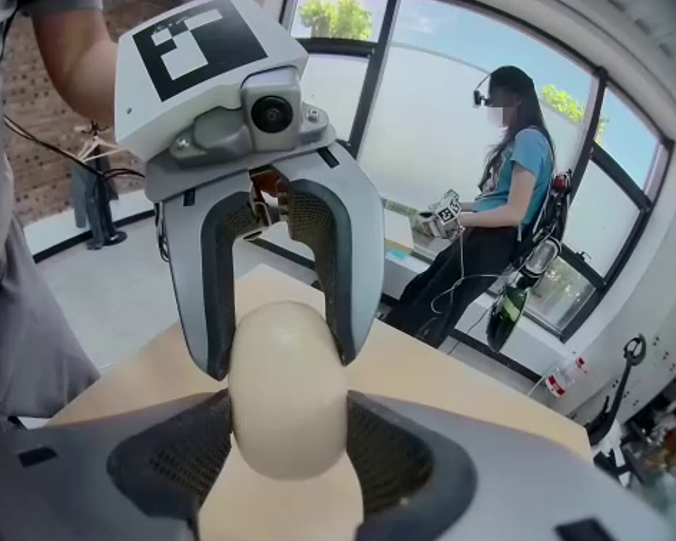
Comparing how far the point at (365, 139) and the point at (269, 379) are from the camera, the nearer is the point at (269, 379).
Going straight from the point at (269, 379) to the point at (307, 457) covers 0.037 m.
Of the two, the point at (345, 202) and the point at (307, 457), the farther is the point at (345, 202).
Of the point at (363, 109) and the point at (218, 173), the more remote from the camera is the point at (363, 109).
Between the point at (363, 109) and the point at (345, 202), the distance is 1.984 m.
